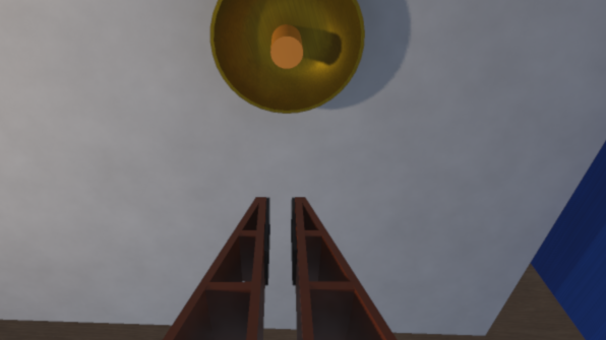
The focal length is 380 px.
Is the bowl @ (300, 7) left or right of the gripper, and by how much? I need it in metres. 0.016 metres to the right, approximately.
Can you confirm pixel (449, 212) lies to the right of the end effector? Yes
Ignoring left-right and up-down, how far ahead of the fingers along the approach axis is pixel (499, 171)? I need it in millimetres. Still 231 millimetres.
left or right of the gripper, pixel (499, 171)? Should be right.
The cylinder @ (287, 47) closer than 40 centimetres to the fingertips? Yes
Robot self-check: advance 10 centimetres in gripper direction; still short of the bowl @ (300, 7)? Yes
